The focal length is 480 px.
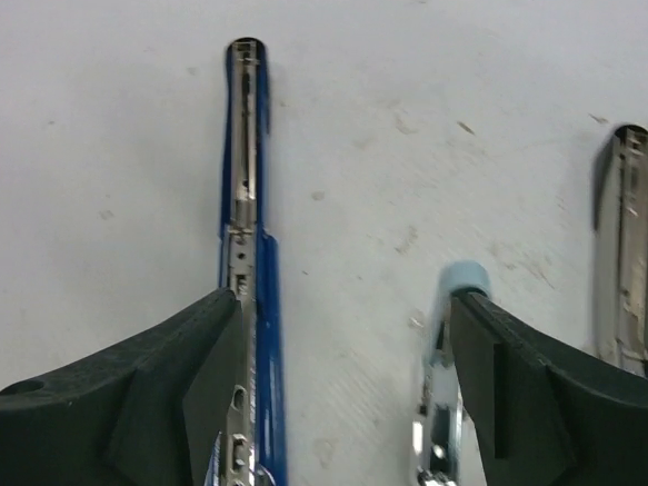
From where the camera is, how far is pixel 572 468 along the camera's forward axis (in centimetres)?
7.0

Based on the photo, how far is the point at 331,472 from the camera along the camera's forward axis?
23.0 cm

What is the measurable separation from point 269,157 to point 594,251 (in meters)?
0.205

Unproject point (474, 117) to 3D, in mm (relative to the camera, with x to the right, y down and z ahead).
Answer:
(101, -85, 318)

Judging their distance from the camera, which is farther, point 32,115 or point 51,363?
point 32,115

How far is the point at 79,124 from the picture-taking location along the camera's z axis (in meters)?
0.329

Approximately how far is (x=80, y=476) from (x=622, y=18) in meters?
0.442

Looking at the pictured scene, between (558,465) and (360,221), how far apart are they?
21.9 centimetres

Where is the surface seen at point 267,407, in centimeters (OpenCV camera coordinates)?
(-2.7, 7.9, 23.3)

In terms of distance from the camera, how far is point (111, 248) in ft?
0.943

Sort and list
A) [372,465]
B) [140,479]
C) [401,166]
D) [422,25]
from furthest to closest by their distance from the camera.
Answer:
1. [422,25]
2. [401,166]
3. [372,465]
4. [140,479]

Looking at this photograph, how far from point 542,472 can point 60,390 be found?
79 millimetres

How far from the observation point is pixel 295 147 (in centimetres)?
31.3

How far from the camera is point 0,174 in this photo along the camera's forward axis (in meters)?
0.314

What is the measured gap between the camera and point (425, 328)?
0.258 m

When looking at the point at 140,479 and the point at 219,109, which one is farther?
the point at 219,109

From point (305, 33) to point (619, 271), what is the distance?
266mm

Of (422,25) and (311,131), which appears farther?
(422,25)

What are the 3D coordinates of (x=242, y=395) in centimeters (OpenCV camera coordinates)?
(-3.6, 6.9, 22.2)

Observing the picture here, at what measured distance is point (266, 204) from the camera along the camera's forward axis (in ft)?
0.971

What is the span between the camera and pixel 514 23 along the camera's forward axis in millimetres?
356

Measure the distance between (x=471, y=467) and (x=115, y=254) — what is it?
224 millimetres

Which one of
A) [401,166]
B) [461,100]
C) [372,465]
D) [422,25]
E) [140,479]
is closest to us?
[140,479]
